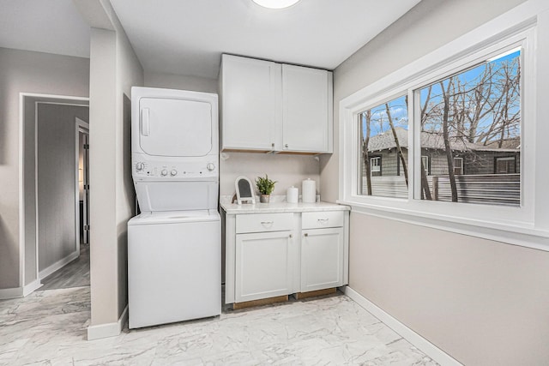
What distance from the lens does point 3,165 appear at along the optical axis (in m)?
2.53

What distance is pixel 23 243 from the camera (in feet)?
8.56

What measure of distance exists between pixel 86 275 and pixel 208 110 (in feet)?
8.30

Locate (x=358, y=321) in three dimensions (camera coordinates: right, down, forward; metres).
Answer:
(0.67, 1.09, 2.14)

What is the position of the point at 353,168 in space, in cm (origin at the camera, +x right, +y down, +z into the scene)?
(78, -14, 265)

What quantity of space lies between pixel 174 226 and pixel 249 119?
1.19m

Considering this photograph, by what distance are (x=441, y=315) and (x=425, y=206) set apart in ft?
2.20

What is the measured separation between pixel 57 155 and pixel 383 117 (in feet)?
12.7

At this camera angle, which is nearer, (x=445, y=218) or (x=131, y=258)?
(x=445, y=218)

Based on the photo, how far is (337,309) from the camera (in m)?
2.33

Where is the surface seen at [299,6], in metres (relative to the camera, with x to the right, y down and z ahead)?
(0.17, -1.19, 1.83)

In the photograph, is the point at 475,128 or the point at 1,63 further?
the point at 1,63

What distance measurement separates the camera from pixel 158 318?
6.57 feet

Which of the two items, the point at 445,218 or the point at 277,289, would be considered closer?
the point at 445,218

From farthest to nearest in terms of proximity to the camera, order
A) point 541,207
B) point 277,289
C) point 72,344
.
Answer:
point 277,289
point 72,344
point 541,207

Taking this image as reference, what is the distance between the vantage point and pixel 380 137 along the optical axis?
2.38 meters

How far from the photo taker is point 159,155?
86.1 inches

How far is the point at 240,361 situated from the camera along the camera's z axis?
1.67 m

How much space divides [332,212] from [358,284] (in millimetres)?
686

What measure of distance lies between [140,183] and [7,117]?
1.57 metres

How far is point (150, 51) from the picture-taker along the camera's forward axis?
2.46m

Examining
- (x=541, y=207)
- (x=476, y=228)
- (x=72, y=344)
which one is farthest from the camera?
(x=72, y=344)

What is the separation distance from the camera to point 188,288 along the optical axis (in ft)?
6.74
